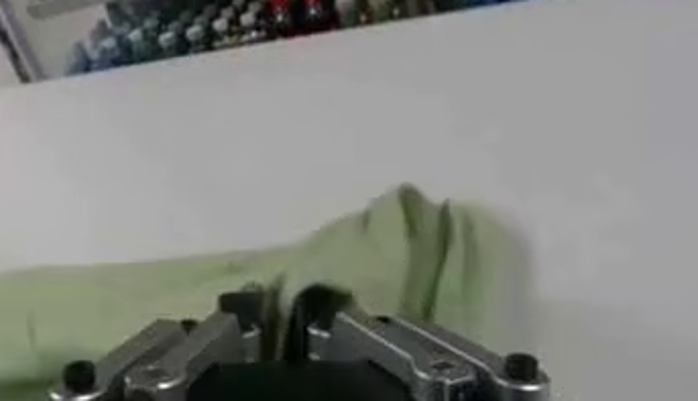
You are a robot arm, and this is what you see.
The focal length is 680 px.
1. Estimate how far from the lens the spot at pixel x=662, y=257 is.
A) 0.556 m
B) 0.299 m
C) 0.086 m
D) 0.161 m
B
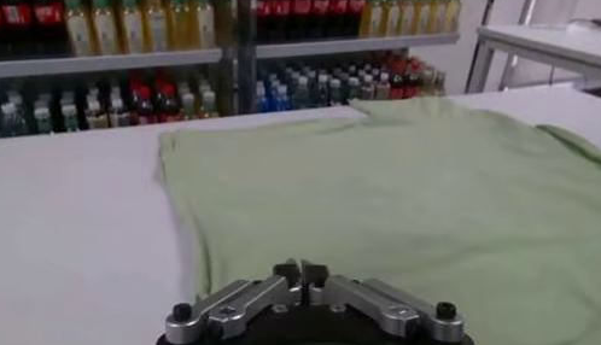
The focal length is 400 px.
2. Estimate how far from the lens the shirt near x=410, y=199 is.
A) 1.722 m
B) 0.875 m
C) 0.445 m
C
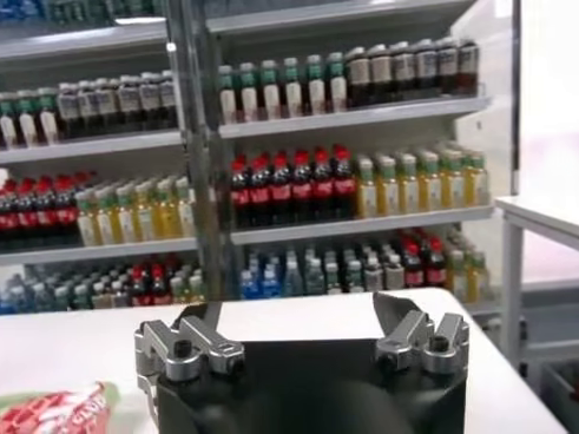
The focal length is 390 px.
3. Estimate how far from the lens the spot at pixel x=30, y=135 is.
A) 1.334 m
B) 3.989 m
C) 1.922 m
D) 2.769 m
A
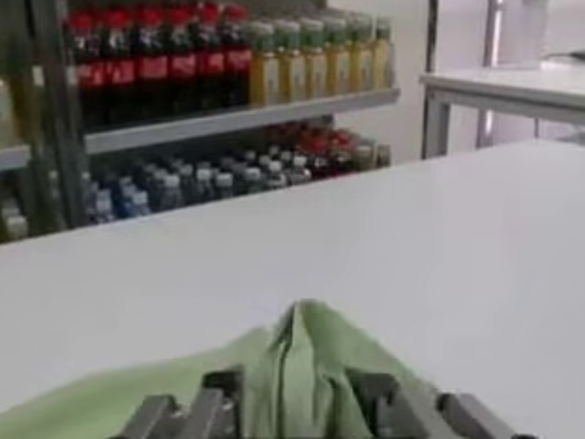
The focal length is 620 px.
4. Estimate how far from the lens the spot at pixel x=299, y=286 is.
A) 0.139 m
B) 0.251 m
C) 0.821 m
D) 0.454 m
D
